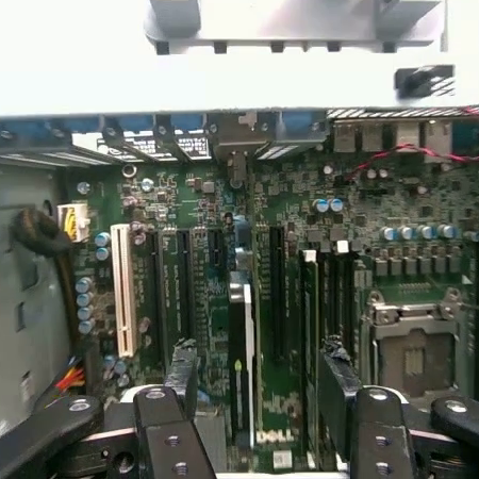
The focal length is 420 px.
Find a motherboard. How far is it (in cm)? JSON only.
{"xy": [347, 237], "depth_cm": 28.4}
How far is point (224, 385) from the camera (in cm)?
29.0
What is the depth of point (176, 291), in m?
0.283
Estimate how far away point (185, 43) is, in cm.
28.5
